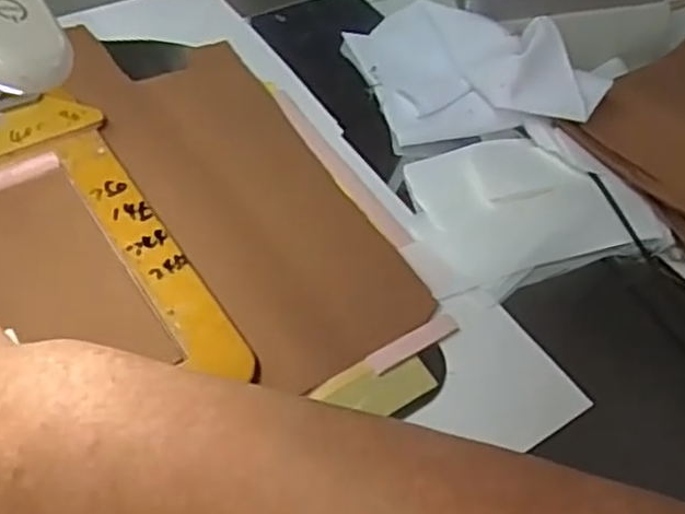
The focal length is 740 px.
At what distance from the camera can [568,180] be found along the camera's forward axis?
388 mm

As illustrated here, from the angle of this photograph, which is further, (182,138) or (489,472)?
(182,138)

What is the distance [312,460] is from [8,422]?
9.8 centimetres

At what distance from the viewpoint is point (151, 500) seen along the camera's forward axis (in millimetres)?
227

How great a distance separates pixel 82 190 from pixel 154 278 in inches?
2.70

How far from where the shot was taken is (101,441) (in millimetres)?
232

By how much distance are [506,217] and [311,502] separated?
0.21m

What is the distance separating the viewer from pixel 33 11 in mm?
201

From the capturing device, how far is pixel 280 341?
330 mm

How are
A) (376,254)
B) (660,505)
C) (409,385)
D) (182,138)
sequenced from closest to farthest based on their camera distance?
(660,505)
(409,385)
(376,254)
(182,138)

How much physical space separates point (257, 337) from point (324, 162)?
123 mm

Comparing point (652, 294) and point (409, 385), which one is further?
point (652, 294)

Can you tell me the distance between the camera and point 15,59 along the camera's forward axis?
0.19 m

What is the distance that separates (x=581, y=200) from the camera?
385 mm

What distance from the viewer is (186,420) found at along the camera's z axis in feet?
0.78

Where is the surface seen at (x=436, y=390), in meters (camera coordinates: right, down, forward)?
(0.042, 0.060, 0.330)

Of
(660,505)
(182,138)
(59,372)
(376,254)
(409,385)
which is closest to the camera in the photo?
(660,505)

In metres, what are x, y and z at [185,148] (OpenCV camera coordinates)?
(-0.085, -0.059, 0.404)

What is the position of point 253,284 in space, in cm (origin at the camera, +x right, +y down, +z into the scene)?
(-4.2, 1.3, 34.6)

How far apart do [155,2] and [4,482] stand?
1.140 ft

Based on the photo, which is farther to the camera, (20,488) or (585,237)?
(585,237)

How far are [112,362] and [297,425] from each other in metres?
0.07

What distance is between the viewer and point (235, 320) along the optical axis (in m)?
0.34
